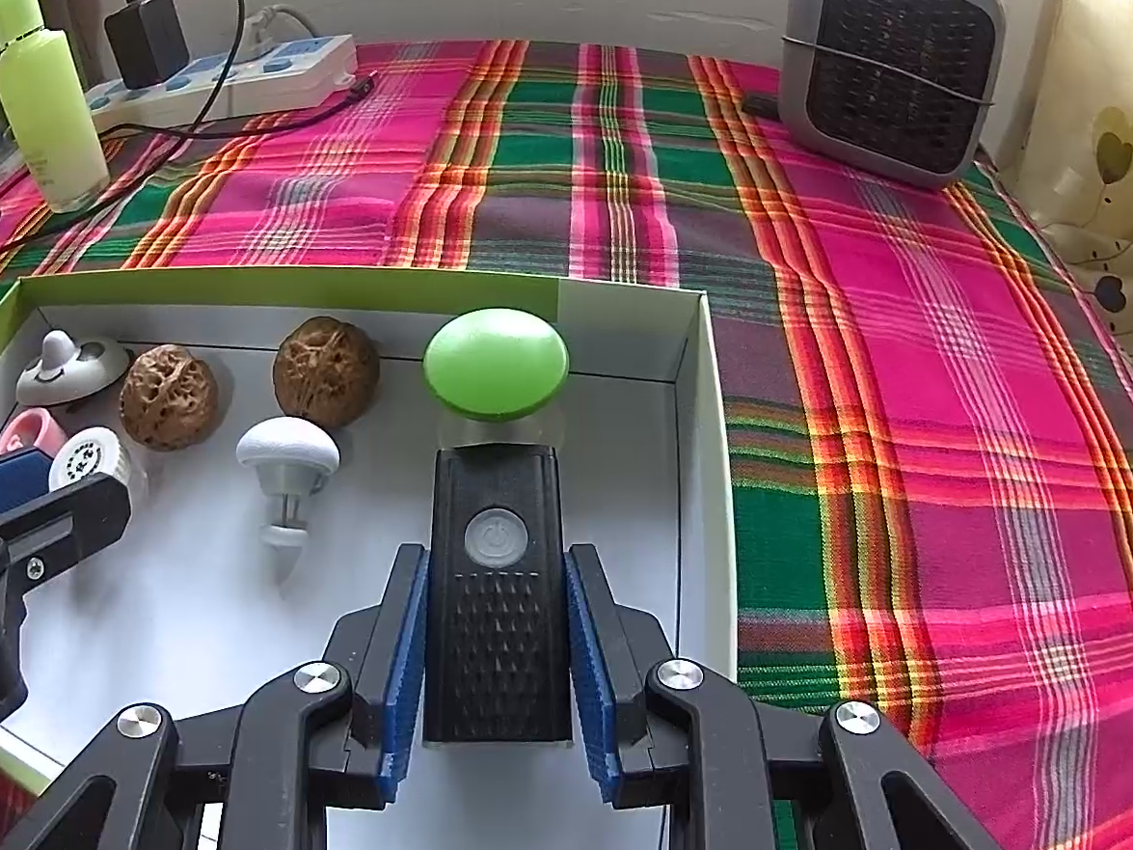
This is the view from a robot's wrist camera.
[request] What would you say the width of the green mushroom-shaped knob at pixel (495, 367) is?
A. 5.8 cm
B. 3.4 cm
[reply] B. 3.4 cm
